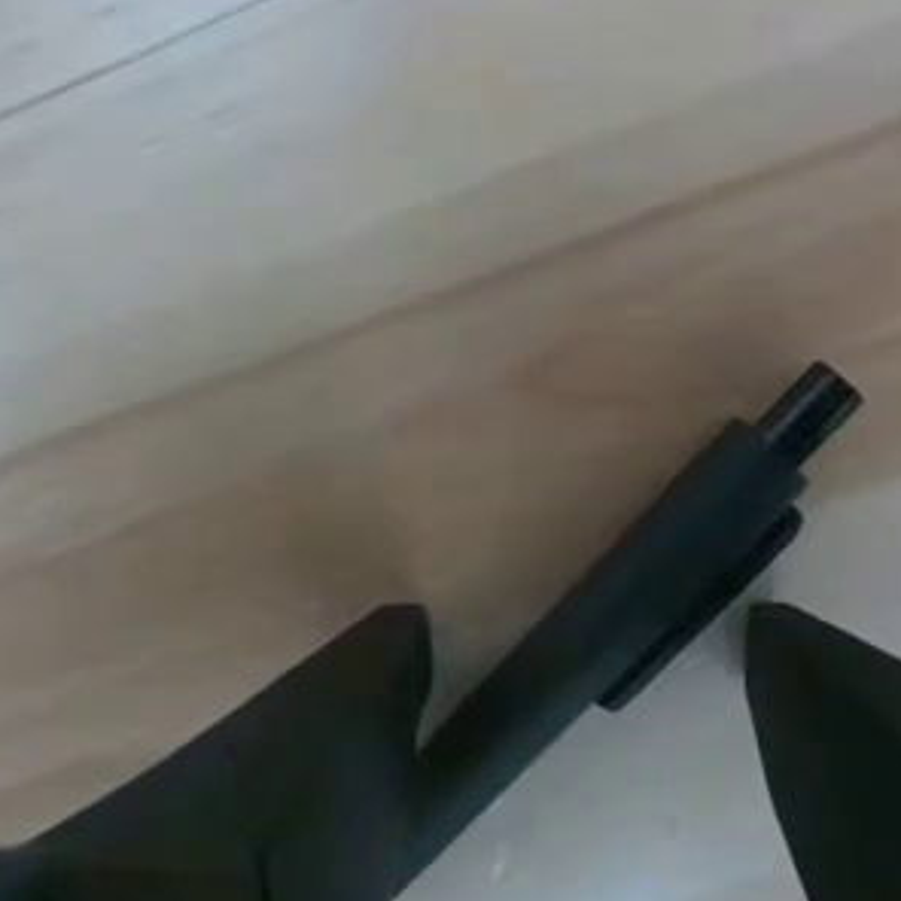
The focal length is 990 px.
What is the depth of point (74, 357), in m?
0.10
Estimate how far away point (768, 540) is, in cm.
10.0
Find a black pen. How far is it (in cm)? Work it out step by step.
Location: (680, 585)
Endpoints: (418, 837), (850, 386)
Size in pixels = √((850 - 418)² + (837 - 386)²) = 625 px
True size ≈ 6.6 cm
Distance = focal length · true size / size in pixels = 990 · 6.6 / 625 = 10.5 cm
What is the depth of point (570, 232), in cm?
9.3
